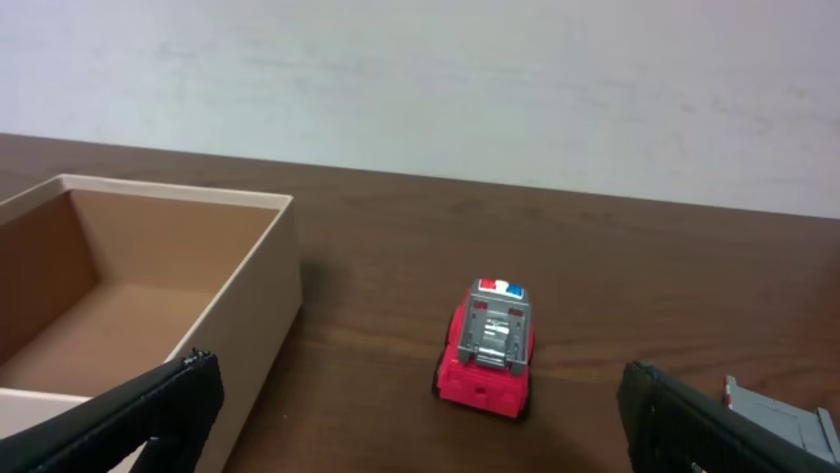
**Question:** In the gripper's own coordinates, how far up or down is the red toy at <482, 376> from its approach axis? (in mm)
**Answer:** You'd move 106 millimeters down.

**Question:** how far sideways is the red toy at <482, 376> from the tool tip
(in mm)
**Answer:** About 38 millimeters right, I think.

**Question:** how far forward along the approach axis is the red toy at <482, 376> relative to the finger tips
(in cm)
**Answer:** Still 11.9 centimeters.

